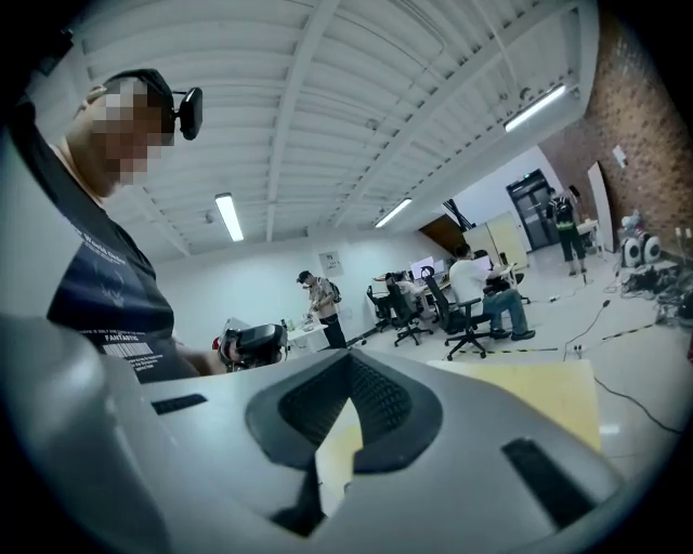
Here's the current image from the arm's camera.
Question: Can you tell if point (461, 169) is closer to the camera than point (279, 154)? Answer yes or no.
Answer: no

Question: For this photo, is point (384, 291) or point (448, 325) closer to the camera?
Answer: point (448, 325)

Question: how far away is point (286, 215) from the camera in this shot
[feet]
Answer: Close to 9.2 ft.

Question: point (211, 313) or point (331, 247) nearer to camera
Answer: Point (211, 313), by the look of it.

